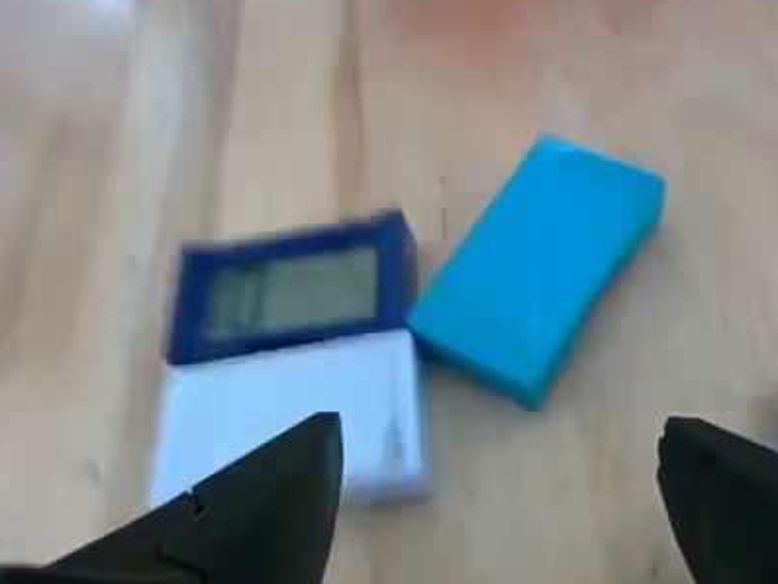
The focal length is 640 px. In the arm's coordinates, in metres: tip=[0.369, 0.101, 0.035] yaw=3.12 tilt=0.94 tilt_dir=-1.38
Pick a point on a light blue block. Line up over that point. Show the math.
Light blue block: at (500, 312)
Going straight down, the gripper lands at: (529, 498)
Error right in the picture ~ -0.002 m
Error up in the picture ~ 0.038 m
Picture right, in the arm's axes = (cos(yaw), sin(yaw)) = (cos(3.12), sin(3.12)) = (-1.000, 0.022)
Picture up, in the arm's axes = (-sin(yaw), cos(yaw)) = (-0.022, -1.000)
Move = error right * picture right + error up * picture up = -0.002 * (-1.000, 0.022) + 0.038 * (-0.022, -1.000) = (0.001, -0.038) m
New position = tip + move = (0.369, 0.101) + (0.001, -0.038) = (0.370, 0.063) m
Distance to move = sqrt(0.001**2 + (-0.038)**2) = 0.038 m
Lined up before the move (within 0.02 m)? 0.038 >= 0.02, so no
